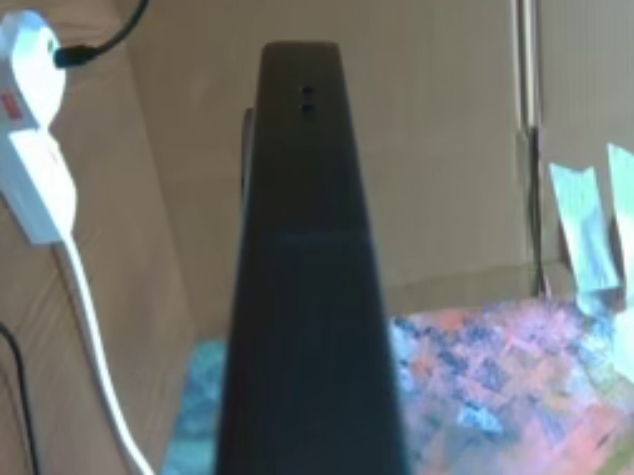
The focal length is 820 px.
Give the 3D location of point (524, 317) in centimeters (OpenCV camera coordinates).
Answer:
(26.9, 10.5, 106.2)

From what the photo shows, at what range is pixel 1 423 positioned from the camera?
1.514 feet

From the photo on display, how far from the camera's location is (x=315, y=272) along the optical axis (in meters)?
0.084

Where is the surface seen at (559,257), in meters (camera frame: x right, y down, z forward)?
(0.304, 0.026, 1.029)

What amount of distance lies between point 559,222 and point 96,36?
1.900ft

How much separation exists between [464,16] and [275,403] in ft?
2.959

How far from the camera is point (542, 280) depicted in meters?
1.041

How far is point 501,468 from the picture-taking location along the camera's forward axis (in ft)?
3.778

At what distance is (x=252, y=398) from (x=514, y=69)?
92.3 cm

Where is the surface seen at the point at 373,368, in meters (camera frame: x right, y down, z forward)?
(0.005, 0.012, 0.072)

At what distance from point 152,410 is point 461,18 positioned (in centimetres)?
53.4

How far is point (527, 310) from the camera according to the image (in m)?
1.057

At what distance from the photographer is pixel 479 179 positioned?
0.987m

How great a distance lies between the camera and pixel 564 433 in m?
1.132

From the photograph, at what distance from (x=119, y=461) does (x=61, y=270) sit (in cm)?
17.1

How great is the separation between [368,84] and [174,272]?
312 mm

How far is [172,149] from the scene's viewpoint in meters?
0.958

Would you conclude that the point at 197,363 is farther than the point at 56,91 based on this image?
Yes

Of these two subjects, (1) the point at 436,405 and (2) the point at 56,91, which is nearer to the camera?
(2) the point at 56,91

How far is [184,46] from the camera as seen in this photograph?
91.8cm

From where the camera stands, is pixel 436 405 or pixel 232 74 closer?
pixel 232 74

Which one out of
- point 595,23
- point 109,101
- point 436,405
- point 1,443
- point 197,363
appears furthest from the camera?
point 436,405

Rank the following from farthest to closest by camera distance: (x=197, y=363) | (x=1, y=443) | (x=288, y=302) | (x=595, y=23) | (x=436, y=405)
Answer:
(x=436, y=405) → (x=197, y=363) → (x=595, y=23) → (x=1, y=443) → (x=288, y=302)
